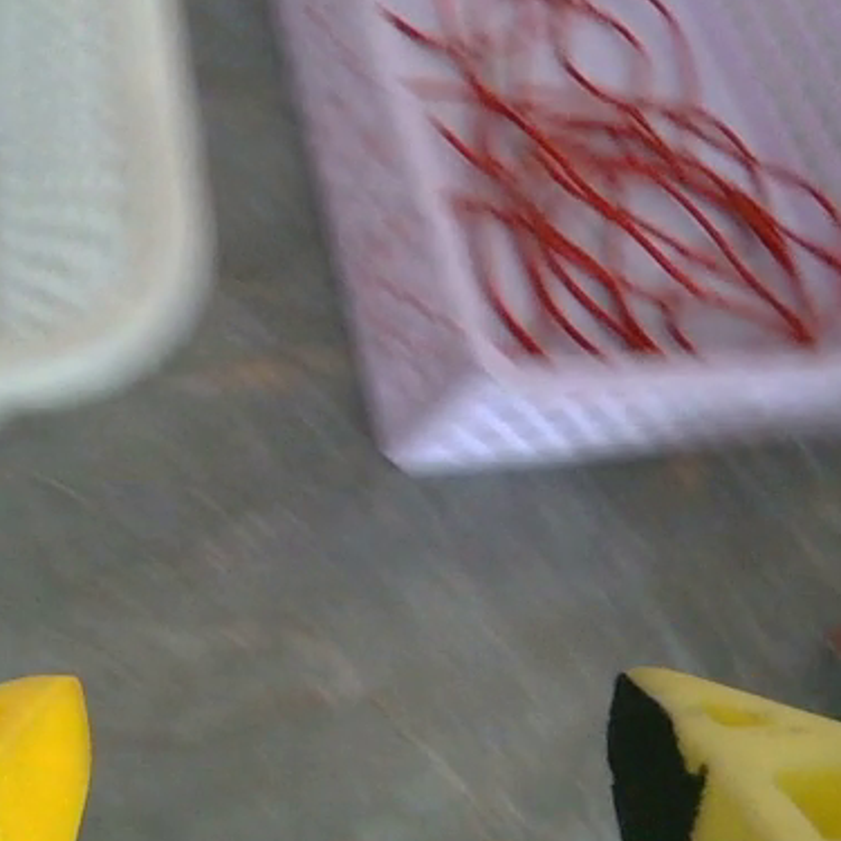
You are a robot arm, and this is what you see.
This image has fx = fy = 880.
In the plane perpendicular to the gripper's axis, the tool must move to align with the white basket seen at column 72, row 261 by sixty-three millimetres to the left and nine millimetres up.
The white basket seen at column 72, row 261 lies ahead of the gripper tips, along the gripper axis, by one hundred thirty millimetres.
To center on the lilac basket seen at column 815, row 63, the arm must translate right.
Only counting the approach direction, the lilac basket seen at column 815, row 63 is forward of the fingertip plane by three hundred fifty-three millimetres.
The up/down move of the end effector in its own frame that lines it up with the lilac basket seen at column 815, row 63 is thirty-four millimetres up.
